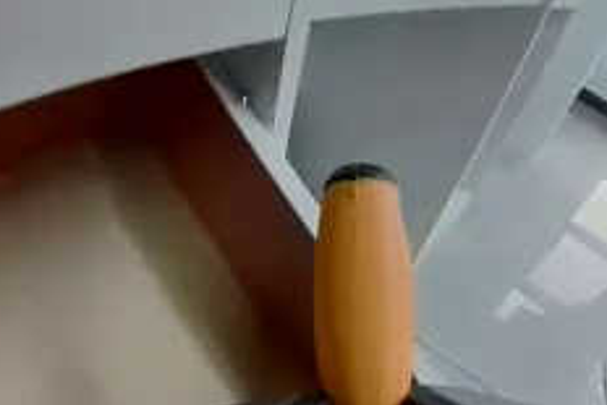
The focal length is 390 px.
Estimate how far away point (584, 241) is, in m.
1.29
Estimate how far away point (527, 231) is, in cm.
124.4
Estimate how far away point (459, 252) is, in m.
1.09
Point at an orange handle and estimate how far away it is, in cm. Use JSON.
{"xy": [364, 267], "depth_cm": 10.1}
